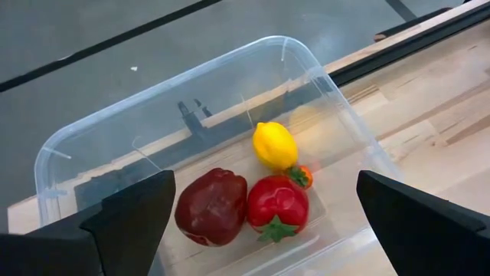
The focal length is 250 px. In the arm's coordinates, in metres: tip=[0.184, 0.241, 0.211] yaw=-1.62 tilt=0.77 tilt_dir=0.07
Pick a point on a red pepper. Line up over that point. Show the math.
Red pepper: at (277, 205)
Going straight down, the gripper lands at: (276, 221)
Error right in the image ≈ 0.002 m
Error up in the image ≈ 0.016 m
Image right, in the arm's axes = (cos(yaw), sin(yaw)) = (cos(-1.62), sin(-1.62)) = (-0.049, -0.999)
Image up, in the arm's axes = (-sin(yaw), cos(yaw)) = (0.999, -0.049)
Move = error right × image right + error up × image up = 0.002 × (-0.049, -0.999) + 0.016 × (0.999, -0.049) = (0.016, -0.003) m
Target = tip + move = (0.184, 0.241) + (0.016, -0.003) = (0.200, 0.238) m
Distance to move = √(0.016² + (-0.003)²) = 0.016 m
Already lined up (within 0.02 m)? 0.016 < 0.02, so yes
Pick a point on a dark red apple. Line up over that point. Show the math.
Dark red apple: at (212, 205)
Going straight down, the gripper lands at: (276, 221)
Error right in the image ≈ -0.065 m
Error up in the image ≈ 0.017 m
Image right, in the arm's axes = (cos(yaw), sin(yaw)) = (cos(-1.62), sin(-1.62)) = (-0.049, -0.999)
Image up, in the arm's axes = (-sin(yaw), cos(yaw)) = (0.999, -0.049)
Move = error right × image right + error up × image up = -0.065 × (-0.049, -0.999) + 0.017 × (0.999, -0.049) = (0.020, 0.064) m
Target = tip + move = (0.184, 0.241) + (0.020, 0.064) = (0.204, 0.305) m
Distance to move = √(0.020² + 0.064²) = 0.067 m
Already lined up (within 0.02 m)? 0.067 ≥ 0.02, so no
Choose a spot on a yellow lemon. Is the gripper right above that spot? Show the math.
Yellow lemon: at (274, 144)
Going straight down, the gripper lands at: (276, 221)
Error right in the image ≈ 0.003 m
Error up in the image ≈ 0.089 m
Image right, in the arm's axes = (cos(yaw), sin(yaw)) = (cos(-1.62), sin(-1.62)) = (-0.049, -0.999)
Image up, in the arm's axes = (-sin(yaw), cos(yaw)) = (0.999, -0.049)
Move = error right × image right + error up × image up = 0.003 × (-0.049, -0.999) + 0.089 × (0.999, -0.049) = (0.089, -0.007) m
Target = tip + move = (0.184, 0.241) + (0.089, -0.007) = (0.273, 0.234) m
Distance to move = √(0.089² + (-0.007)²) = 0.089 m
Lined up (within 0.02 m)? 0.089 ≥ 0.02, so no
